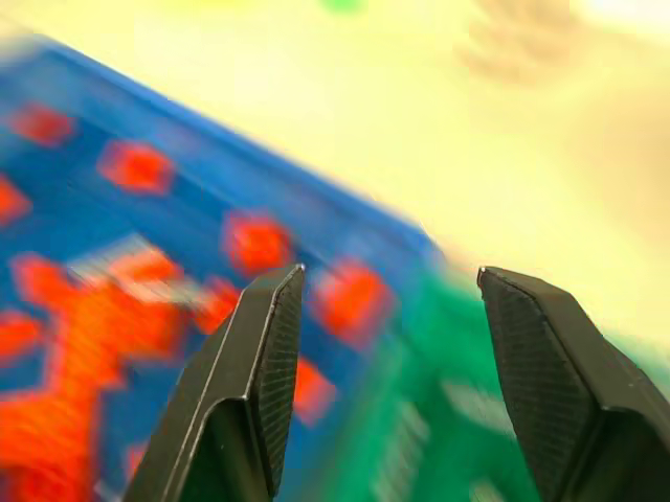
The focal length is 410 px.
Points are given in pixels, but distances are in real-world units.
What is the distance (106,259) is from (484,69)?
33.1cm

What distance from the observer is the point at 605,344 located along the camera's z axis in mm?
64

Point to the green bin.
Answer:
[441, 418]

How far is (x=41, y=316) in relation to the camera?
0.713 feet

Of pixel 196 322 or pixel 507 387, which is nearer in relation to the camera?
pixel 507 387

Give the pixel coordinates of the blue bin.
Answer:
(208,136)

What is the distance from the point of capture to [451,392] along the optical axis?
18.5 centimetres

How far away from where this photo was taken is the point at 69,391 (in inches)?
7.65

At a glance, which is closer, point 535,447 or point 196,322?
point 535,447

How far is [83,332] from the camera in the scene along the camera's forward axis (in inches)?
8.34

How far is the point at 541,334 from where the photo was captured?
7.0cm

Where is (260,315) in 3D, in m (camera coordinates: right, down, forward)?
(-0.012, 0.011, 0.071)

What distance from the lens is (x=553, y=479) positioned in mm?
66

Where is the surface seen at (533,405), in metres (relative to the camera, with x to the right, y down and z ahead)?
(0.036, 0.027, 0.072)

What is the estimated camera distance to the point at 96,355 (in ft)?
0.672

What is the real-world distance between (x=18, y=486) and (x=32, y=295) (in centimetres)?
9.8

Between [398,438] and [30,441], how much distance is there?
16.2cm

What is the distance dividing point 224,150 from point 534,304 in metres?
0.201

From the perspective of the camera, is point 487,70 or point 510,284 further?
point 487,70
